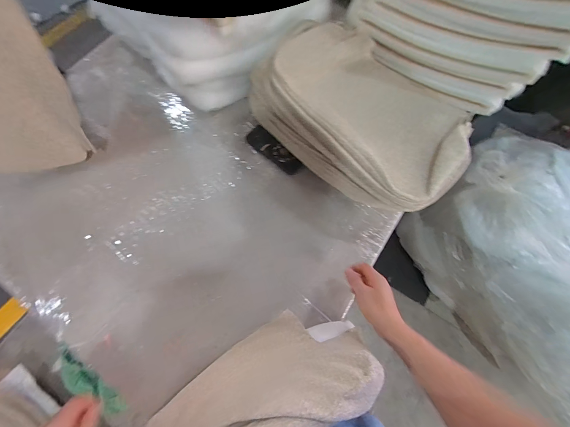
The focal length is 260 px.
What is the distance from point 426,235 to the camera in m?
1.085

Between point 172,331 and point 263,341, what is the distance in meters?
0.204

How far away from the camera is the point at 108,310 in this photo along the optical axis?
1.811ft

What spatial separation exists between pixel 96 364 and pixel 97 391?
0.769 feet

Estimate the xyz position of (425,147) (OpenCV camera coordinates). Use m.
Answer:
(0.293, -0.138, 0.535)

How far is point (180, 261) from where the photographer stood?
1.912ft

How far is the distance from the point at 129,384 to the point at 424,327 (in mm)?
1242

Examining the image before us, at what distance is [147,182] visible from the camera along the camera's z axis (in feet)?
2.046

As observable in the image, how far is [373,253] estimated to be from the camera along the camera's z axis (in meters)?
0.620

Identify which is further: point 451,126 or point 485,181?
point 485,181

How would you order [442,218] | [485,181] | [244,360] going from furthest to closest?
[442,218]
[485,181]
[244,360]

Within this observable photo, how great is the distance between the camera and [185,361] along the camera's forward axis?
527 millimetres

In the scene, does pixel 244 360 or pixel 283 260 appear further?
pixel 283 260

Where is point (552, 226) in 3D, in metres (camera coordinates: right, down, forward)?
(0.829, 0.041, 0.794)

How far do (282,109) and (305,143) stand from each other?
0.290 feet

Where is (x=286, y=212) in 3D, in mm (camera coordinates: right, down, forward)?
(3, -2, 621)

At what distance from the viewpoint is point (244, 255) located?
1.948 ft

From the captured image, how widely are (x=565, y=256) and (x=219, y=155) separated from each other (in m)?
1.064

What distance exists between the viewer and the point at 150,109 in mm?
694

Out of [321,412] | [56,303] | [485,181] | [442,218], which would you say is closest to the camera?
[321,412]

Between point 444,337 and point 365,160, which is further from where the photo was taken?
point 444,337

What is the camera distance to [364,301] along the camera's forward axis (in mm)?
472

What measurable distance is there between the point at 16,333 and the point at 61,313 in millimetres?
1092
